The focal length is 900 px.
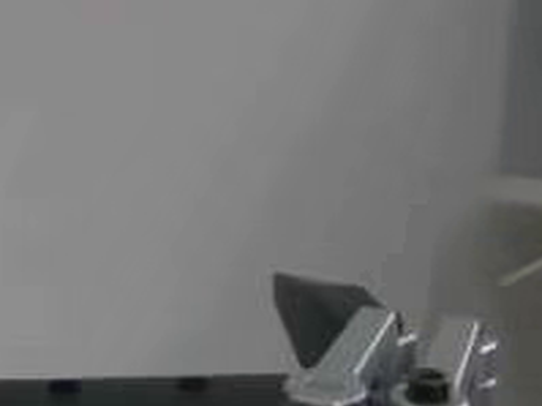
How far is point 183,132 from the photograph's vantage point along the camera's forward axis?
0.61m

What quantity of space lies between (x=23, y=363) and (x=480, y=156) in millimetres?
362

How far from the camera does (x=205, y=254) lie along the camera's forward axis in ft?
2.05

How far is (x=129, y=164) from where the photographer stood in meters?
0.60

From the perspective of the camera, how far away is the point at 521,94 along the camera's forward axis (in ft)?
2.33

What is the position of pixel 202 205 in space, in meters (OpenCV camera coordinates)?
(-0.048, 0.002, 0.622)

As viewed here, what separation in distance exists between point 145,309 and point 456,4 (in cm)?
31.9

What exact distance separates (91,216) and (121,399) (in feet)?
1.41

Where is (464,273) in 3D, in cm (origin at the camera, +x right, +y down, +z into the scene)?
(13.5, 4.9, 69.9)

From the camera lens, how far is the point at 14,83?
566 millimetres

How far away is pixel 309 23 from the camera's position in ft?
2.11

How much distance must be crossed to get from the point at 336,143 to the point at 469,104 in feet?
0.36

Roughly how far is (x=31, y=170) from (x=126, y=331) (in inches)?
4.96

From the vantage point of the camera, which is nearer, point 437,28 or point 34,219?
point 34,219

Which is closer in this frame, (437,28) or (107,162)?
(107,162)

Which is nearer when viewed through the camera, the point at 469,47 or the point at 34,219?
the point at 34,219

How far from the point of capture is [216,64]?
0.62 metres

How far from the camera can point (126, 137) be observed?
0.60 metres

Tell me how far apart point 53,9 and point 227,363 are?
10.56 inches

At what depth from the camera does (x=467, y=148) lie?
69.6 cm

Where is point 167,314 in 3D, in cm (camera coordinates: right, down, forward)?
(-7.2, 7.5, 61.7)
